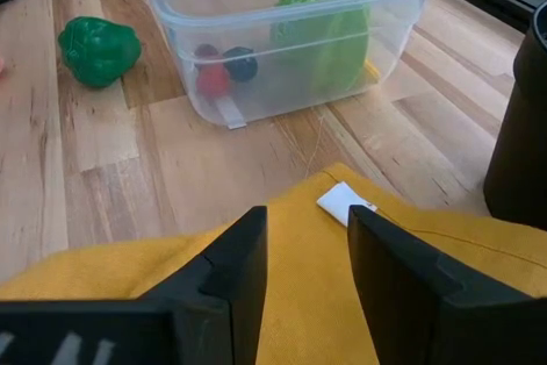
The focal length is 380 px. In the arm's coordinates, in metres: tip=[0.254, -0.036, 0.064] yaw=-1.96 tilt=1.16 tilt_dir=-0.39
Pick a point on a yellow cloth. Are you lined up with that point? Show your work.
Yellow cloth: at (314, 328)
Where the gripper would land if lowered straight down: (297, 327)
Offset right in the picture ≈ 0.007 m
Offset up in the picture ≈ 0.000 m
Picture right, in the arm's axes = (cos(yaw), sin(yaw)) = (cos(-1.96), sin(-1.96)) = (-0.379, -0.925)
Picture up, in the arm's axes = (-sin(yaw), cos(yaw)) = (0.925, -0.379)
Move = offset right · picture right + offset up · picture up = 0.007 · (-0.379, -0.925) + 0.000 · (0.925, -0.379) = (-0.003, -0.006) m
Target = tip + move = (0.254, -0.036) + (-0.003, -0.006) = (0.251, -0.042) m
Distance to move = √((-0.003)² + (-0.006)²) = 0.007 m
Lined up (within 0.02 m)? 0.007 < 0.02, so yes
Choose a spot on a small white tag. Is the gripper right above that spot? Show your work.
Small white tag: at (335, 201)
Where the gripper would land if lowered straight down: (297, 327)
Offset right in the picture ≈ 0.020 m
Offset up in the picture ≈ 0.058 m
Picture right, in the arm's axes = (cos(yaw), sin(yaw)) = (cos(-1.96), sin(-1.96)) = (-0.379, -0.925)
Picture up, in the arm's axes = (-sin(yaw), cos(yaw)) = (0.925, -0.379)
Move = offset right · picture right + offset up · picture up = 0.020 · (-0.379, -0.925) + 0.058 · (0.925, -0.379) = (0.046, -0.040) m
Target = tip + move = (0.254, -0.036) + (0.046, -0.040) = (0.300, -0.076) m
Distance to move = √(0.046² + (-0.040)²) = 0.061 m
Lined up (within 0.02 m)? 0.061 ≥ 0.02, so no
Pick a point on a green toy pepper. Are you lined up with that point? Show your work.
Green toy pepper: at (100, 44)
Where the gripper would land if lowered straight down: (297, 327)
Offset right in the picture ≈ -0.128 m
Offset up in the picture ≈ 0.170 m
Picture right, in the arm's axes = (cos(yaw), sin(yaw)) = (cos(-1.96), sin(-1.96)) = (-0.379, -0.925)
Picture up, in the arm's axes = (-sin(yaw), cos(yaw)) = (0.925, -0.379)
Move = offset right · picture right + offset up · picture up = -0.128 · (-0.379, -0.925) + 0.170 · (0.925, -0.379) = (0.206, 0.054) m
Target = tip + move = (0.254, -0.036) + (0.206, 0.054) = (0.460, 0.018) m
Distance to move = √(0.206² + 0.054²) = 0.213 m
Lined up (within 0.02 m)? 0.213 ≥ 0.02, so no
